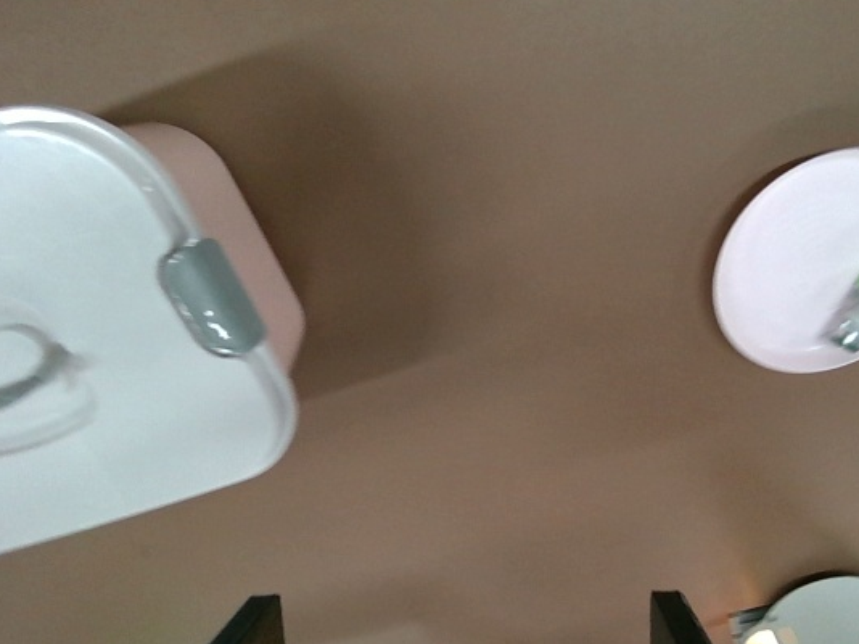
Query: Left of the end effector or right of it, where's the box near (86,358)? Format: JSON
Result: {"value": "left"}
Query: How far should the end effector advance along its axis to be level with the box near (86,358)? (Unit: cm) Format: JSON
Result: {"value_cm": 20.3}
